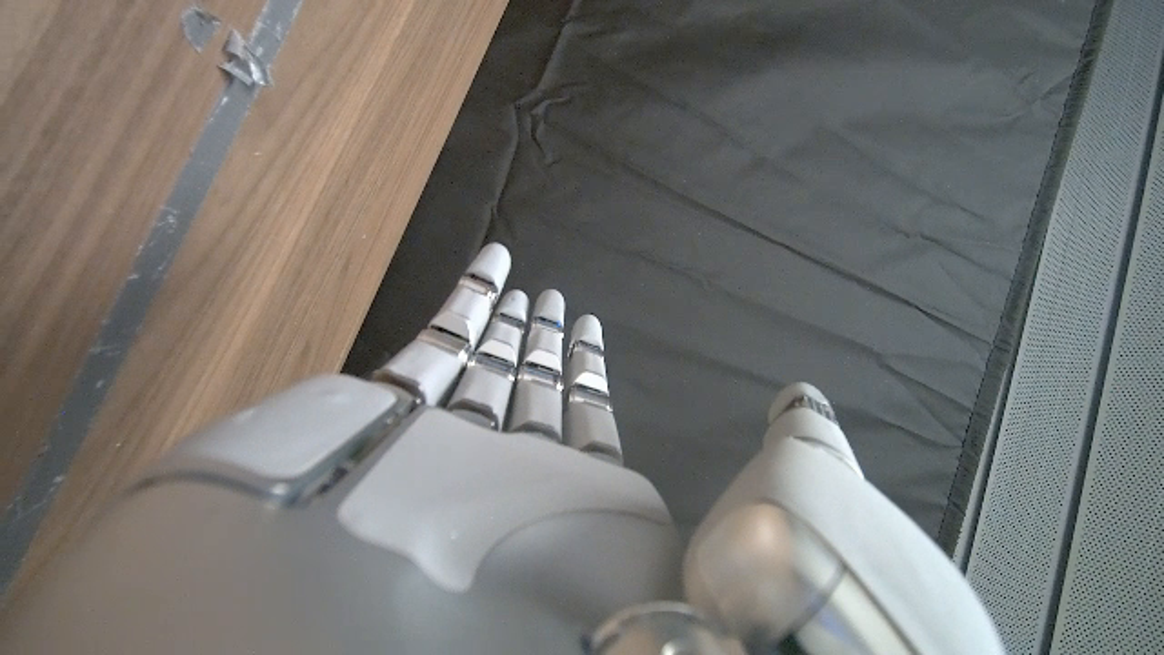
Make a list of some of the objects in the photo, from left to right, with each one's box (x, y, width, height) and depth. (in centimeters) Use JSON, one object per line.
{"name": "gray duct tape", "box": [220, 29, 53, 57], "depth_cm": 20.4}
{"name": "black fabric sheet", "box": [347, 0, 744, 535], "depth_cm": 55.8}

